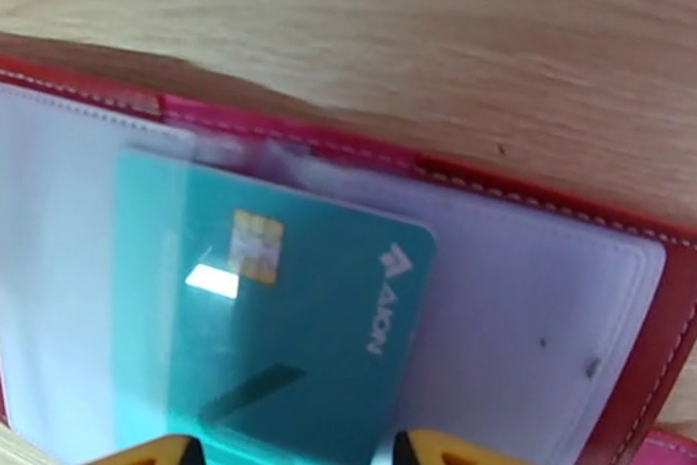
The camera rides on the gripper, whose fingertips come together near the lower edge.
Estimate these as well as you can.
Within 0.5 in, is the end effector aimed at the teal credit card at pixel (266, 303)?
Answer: No
